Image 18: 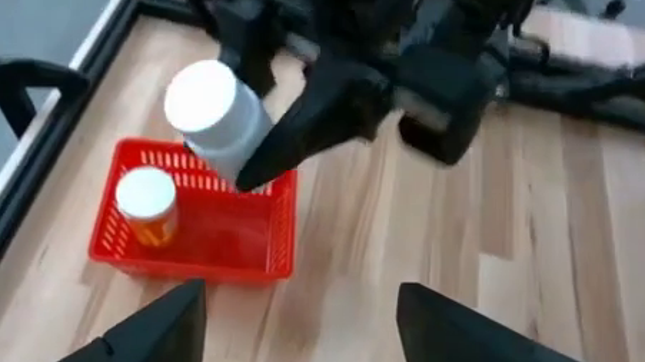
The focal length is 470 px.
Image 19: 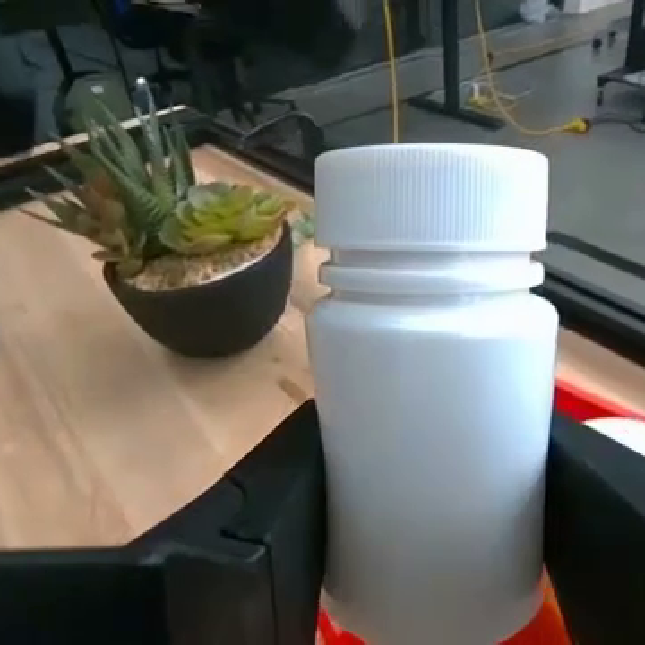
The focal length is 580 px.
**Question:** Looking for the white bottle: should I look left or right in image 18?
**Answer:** Left.

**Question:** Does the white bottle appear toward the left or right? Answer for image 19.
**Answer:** Right.

